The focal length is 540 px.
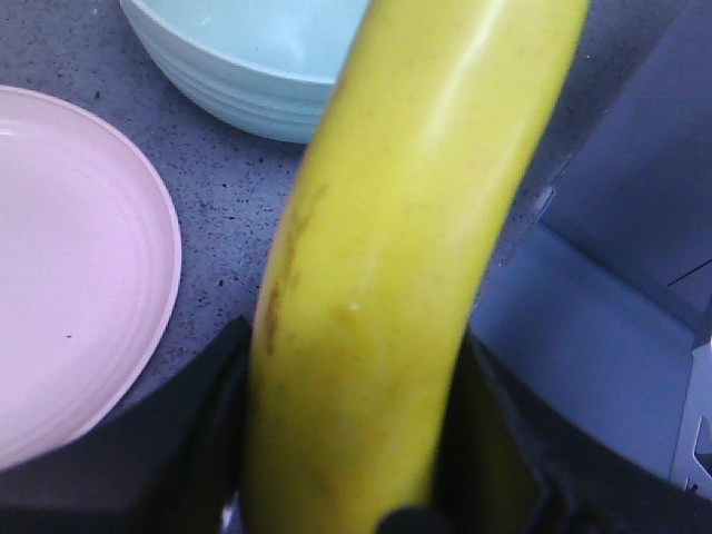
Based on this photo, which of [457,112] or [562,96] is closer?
[457,112]

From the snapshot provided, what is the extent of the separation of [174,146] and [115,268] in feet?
0.267

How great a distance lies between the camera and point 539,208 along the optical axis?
342mm

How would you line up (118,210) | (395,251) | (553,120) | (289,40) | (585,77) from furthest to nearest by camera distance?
(585,77)
(553,120)
(289,40)
(118,210)
(395,251)

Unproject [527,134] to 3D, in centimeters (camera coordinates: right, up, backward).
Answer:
(2.9, 1.9, -9.4)

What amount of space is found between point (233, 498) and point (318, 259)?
2.03 inches

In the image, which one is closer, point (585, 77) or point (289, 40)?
point (289, 40)

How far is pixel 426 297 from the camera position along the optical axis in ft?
0.291

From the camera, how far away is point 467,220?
90 millimetres

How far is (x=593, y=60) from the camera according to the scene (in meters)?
0.423

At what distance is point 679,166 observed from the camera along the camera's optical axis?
0.994 metres

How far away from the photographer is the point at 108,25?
1.116 feet

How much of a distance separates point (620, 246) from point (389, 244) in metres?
1.287

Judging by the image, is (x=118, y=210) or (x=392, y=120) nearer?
(x=392, y=120)

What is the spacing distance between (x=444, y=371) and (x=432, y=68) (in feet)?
0.168

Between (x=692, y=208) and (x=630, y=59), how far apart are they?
2.485 ft

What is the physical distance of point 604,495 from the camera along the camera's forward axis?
0.063m

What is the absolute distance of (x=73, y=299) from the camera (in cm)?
25.3

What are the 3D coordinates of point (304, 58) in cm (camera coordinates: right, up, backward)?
(-3.4, 11.8, -35.1)

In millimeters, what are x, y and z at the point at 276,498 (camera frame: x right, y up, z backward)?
(-14, -44, -95)

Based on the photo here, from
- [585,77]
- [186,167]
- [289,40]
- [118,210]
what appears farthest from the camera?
[585,77]

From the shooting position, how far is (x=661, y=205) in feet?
3.556

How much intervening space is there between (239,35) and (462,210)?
301 mm
